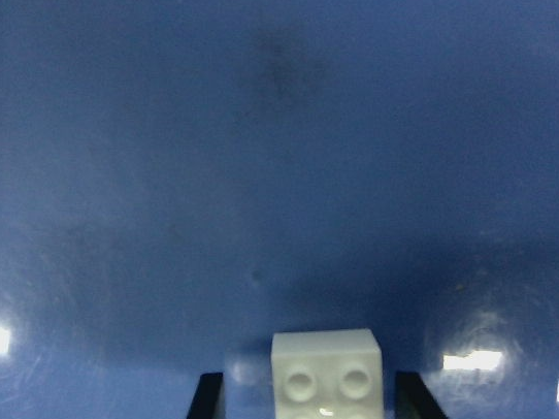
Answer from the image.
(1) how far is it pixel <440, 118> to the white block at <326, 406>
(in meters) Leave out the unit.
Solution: 0.095
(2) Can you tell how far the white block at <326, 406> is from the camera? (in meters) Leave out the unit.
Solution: 0.140
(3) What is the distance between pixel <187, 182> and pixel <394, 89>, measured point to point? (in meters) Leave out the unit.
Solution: 0.072
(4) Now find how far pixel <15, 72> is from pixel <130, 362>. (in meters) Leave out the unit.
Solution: 0.103
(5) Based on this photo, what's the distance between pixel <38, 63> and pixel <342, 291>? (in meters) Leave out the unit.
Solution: 0.123
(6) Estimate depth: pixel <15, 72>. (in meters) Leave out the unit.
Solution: 0.155
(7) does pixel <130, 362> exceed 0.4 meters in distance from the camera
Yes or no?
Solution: No
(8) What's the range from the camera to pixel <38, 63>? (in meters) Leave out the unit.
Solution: 0.154
